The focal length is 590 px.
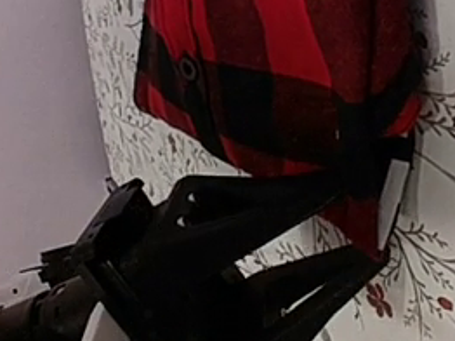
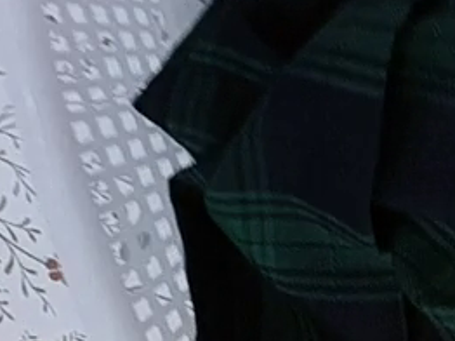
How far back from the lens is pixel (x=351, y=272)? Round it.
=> 0.19 meters
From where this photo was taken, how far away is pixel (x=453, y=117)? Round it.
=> 0.15 meters
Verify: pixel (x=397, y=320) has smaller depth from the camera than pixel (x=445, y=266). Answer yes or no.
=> no
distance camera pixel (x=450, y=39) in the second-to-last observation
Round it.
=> 0.17 meters
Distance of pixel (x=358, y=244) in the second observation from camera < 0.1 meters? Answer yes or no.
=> no
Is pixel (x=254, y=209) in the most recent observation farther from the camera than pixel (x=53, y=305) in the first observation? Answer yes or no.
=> no
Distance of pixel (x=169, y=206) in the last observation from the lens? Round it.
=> 0.22 meters
